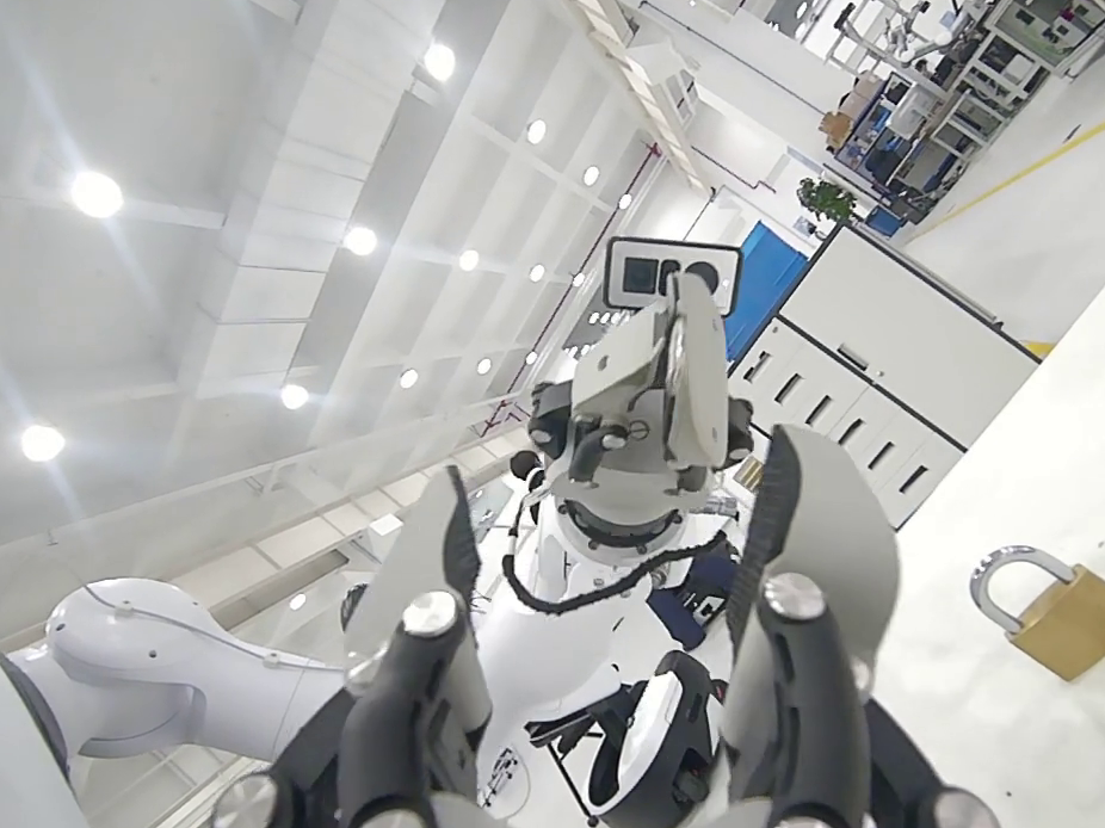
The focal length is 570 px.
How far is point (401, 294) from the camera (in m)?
4.734
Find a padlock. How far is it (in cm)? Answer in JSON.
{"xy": [1079, 617], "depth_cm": 23.4}
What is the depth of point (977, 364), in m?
2.090
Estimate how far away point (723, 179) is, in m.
6.009
